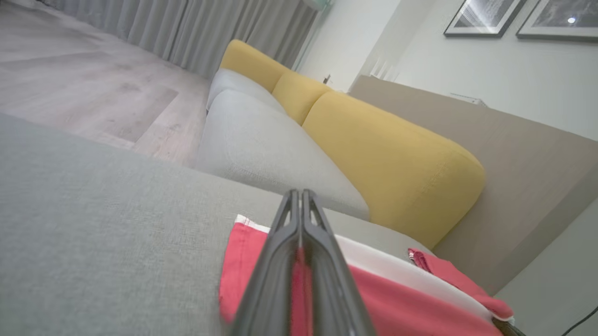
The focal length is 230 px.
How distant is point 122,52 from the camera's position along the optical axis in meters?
2.154

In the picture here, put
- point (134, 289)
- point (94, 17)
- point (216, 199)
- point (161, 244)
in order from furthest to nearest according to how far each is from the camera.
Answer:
point (94, 17) > point (216, 199) > point (161, 244) > point (134, 289)

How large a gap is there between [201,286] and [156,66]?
114.22 inches

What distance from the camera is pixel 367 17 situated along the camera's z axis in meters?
1.973

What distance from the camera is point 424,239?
853mm

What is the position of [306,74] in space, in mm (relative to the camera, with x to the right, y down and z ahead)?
(99, -1275, 2791)

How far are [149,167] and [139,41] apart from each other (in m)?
3.465

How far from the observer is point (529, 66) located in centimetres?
104.2

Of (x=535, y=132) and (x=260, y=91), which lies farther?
(x=260, y=91)

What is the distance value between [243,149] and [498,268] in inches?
36.68

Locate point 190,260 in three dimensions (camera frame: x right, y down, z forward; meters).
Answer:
(-0.104, 0.079, 0.219)

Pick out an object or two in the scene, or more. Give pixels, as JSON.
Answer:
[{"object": "red cloth", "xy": [397, 298]}]

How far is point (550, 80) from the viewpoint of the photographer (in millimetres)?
953

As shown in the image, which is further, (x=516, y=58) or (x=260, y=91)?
(x=260, y=91)

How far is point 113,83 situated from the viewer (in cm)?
145.7

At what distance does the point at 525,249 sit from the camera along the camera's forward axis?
75.1 centimetres

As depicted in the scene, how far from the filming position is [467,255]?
32.15 inches

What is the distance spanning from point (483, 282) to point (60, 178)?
1110mm
